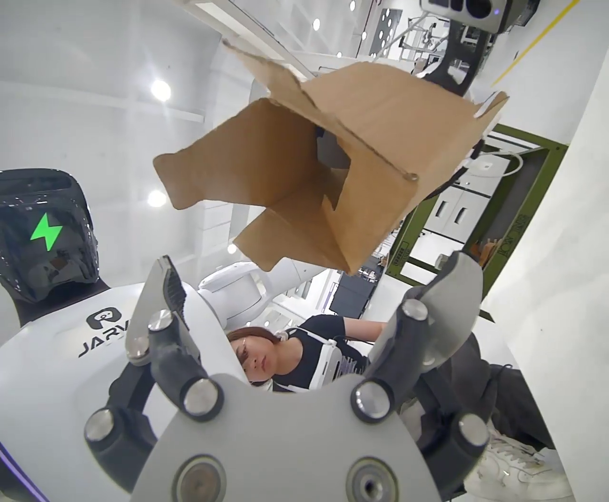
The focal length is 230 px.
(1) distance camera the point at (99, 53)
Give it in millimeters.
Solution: roughly 2515 millimeters
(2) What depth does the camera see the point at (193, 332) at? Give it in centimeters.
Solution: roughly 28.9 centimeters
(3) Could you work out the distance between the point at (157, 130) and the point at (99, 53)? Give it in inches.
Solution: roughly 42.2 inches
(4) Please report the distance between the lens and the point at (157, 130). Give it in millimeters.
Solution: roughly 3317 millimeters
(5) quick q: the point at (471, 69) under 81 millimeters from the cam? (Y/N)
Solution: N
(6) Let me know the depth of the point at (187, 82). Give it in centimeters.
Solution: roughly 335.3 centimeters
